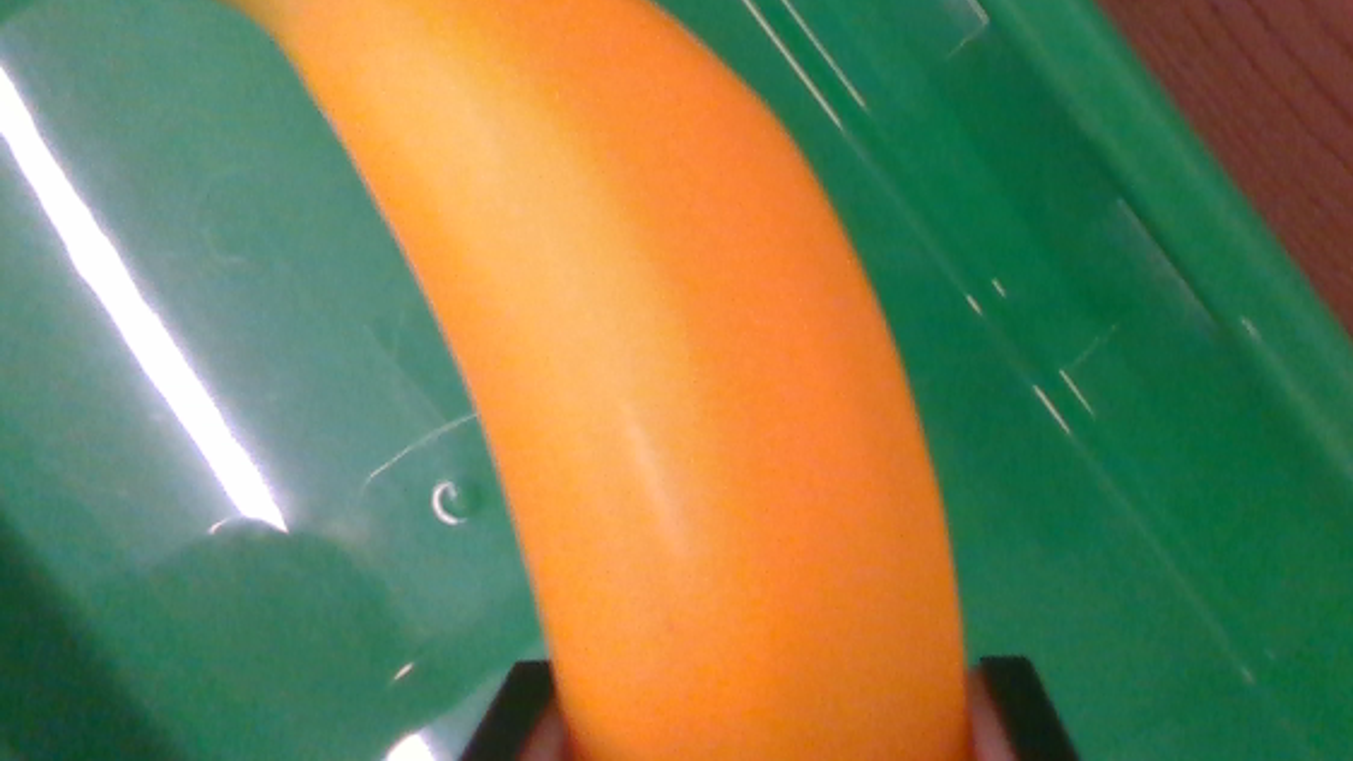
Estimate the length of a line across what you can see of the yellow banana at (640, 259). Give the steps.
Physical size ≈ 3.5 cm
Endpoints: (460, 366), (802, 164)
Apparent size = √((802 - 460)² + (366 - 164)²) = 397 px
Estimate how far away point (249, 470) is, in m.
0.317
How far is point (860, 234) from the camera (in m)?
0.310
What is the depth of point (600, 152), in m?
0.120
